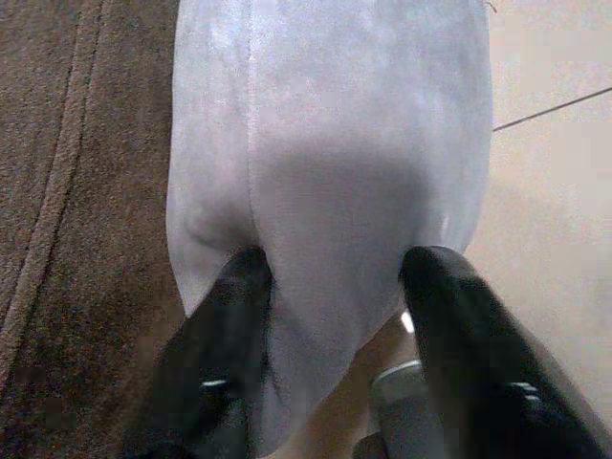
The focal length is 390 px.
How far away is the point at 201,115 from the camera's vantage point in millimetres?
96

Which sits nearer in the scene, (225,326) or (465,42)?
(225,326)

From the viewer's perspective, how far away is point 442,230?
0.357 feet

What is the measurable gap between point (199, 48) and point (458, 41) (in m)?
0.072

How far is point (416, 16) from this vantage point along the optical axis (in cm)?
9.7

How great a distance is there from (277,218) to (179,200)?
0.040 m

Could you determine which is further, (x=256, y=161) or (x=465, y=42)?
(x=465, y=42)

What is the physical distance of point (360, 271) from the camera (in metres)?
0.088

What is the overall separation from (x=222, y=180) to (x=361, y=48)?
0.043 meters

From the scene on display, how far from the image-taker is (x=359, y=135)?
8.1 cm

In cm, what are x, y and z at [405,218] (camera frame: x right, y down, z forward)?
(2.3, -0.2, 9.2)

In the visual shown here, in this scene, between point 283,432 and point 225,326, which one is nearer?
point 225,326

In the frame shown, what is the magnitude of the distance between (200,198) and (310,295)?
0.036m

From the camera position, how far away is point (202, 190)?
3.72 inches

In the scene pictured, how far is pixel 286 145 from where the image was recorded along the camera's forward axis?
0.077 m

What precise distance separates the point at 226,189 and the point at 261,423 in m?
0.049

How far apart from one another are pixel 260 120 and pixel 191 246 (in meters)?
0.042

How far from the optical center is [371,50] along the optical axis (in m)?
0.088

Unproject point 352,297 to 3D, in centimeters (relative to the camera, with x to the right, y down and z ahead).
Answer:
(1.0, 1.6, 9.0)

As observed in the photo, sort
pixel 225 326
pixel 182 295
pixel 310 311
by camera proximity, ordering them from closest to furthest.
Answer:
pixel 225 326 < pixel 310 311 < pixel 182 295

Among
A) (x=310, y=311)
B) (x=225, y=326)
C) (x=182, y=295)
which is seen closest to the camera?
(x=225, y=326)

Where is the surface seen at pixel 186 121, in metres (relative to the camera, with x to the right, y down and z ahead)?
(-0.032, -0.028, 0.101)

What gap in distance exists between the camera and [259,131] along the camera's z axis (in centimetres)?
7.8
